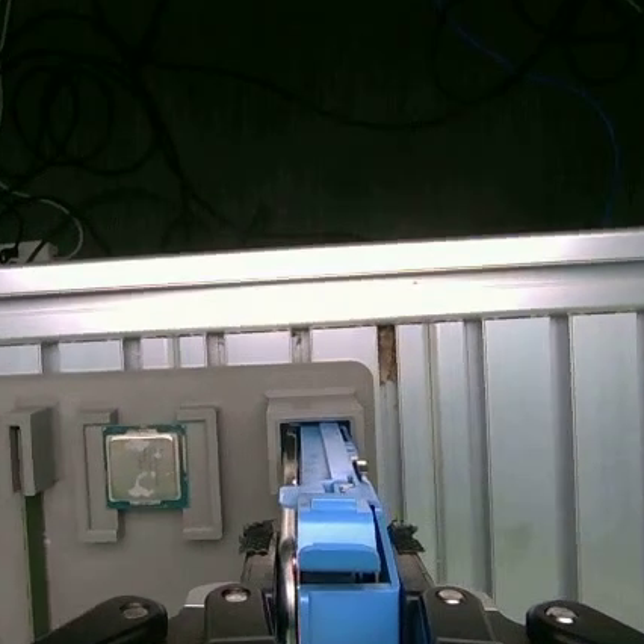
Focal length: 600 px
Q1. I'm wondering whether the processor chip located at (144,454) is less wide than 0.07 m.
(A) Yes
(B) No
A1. (A) Yes

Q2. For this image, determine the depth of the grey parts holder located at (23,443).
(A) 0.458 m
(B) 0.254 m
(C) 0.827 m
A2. (B) 0.254 m

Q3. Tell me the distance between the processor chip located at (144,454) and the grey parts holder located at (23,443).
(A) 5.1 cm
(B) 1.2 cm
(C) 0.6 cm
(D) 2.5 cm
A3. (A) 5.1 cm

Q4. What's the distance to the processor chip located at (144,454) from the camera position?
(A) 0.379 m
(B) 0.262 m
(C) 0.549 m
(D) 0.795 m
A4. (B) 0.262 m

